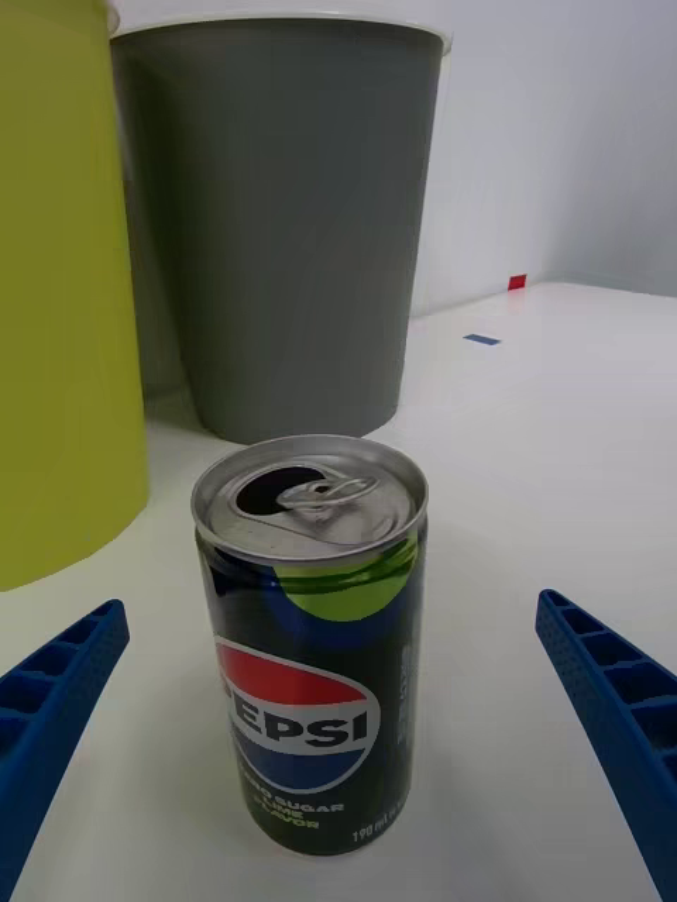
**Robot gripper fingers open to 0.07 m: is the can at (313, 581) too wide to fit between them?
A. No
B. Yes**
A

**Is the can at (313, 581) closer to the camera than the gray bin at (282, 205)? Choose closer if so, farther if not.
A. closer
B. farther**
A

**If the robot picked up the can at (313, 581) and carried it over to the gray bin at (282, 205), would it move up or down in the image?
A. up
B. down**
A

